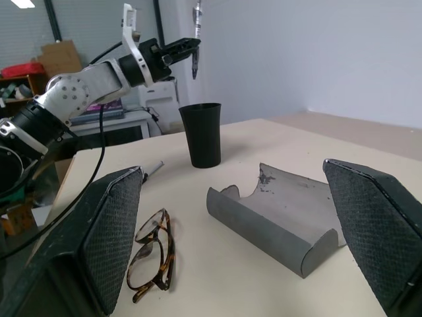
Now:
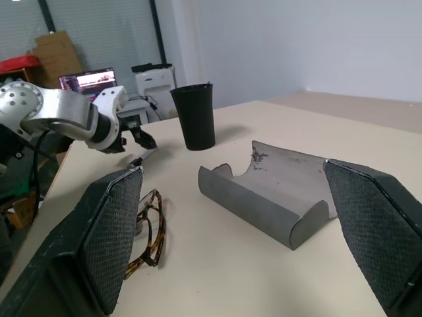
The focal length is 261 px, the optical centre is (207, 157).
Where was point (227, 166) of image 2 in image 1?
[234, 187]
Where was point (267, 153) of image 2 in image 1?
[274, 176]
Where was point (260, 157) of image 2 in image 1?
[267, 180]
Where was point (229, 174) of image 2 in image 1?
[237, 195]
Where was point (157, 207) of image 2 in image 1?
[165, 227]
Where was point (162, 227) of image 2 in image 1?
[171, 248]
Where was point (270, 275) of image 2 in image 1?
[282, 304]
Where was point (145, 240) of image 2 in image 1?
[156, 261]
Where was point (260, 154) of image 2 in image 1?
[267, 176]
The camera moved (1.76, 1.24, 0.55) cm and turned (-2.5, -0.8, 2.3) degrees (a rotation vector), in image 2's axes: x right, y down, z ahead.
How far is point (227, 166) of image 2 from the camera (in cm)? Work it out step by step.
In image 1: (234, 187)
Lens distortion: small
Without the rotation = (234, 187) rotated by (2.5, 0.8, -2.3) degrees = (239, 174)
Shift in x = 239 - 227 = 12 px
Pixels from centre = 239 - 207 = 32 px
Depth = (focal length × move right - pixels from centre × move ahead) / shift = (261 × 1.76 - 32 × 0.55) / 12 = (459.36 - 17.6) / 12 = 441.76 / 12 = 36.8 cm
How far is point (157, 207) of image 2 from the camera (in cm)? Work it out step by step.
In image 1: (165, 227)
Lens distortion: small
Without the rotation = (165, 227) rotated by (2.5, 0.8, -2.3) degrees = (172, 216)
Shift in x = 172 - 157 = 15 px
Pixels from centre = 172 - 207 = -35 px
Depth = (focal length × move right - pixels from centre × move ahead) / shift = (261 × 1.76 - (-35) × 0.55) / 15 = (459.36 - (-19.25)) / 15 = 478.61 / 15 = 31.9 cm
